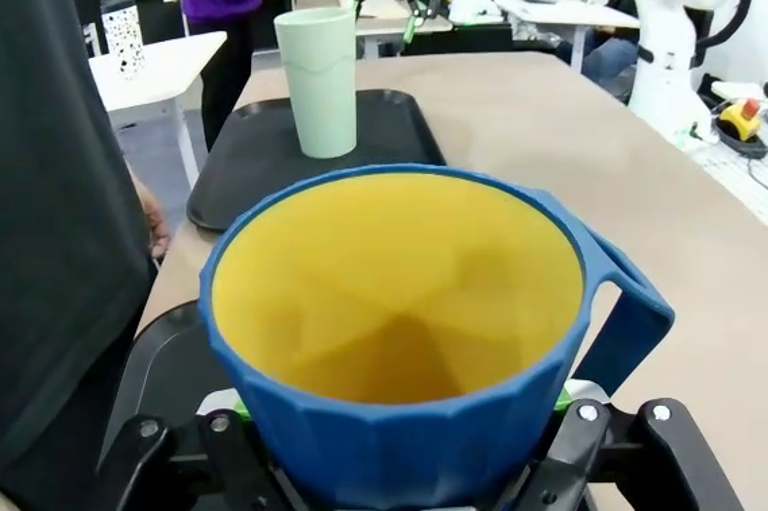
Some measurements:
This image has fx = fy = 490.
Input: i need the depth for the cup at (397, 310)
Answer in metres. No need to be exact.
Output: 0.14 m
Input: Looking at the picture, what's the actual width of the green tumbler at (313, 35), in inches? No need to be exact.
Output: 3 in
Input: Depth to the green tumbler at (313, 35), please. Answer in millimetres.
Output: 458 mm
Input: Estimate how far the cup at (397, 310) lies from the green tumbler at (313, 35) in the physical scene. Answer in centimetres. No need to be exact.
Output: 38 cm
